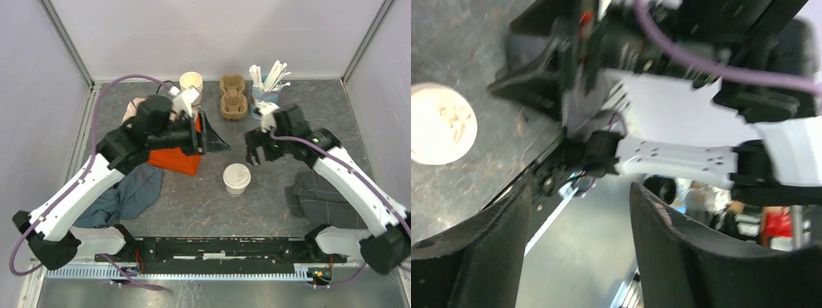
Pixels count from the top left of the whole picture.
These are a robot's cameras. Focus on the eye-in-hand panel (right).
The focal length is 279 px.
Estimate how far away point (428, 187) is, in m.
0.41
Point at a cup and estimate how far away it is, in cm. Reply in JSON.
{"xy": [429, 123], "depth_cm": 29.8}
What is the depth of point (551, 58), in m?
0.21
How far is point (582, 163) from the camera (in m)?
0.56
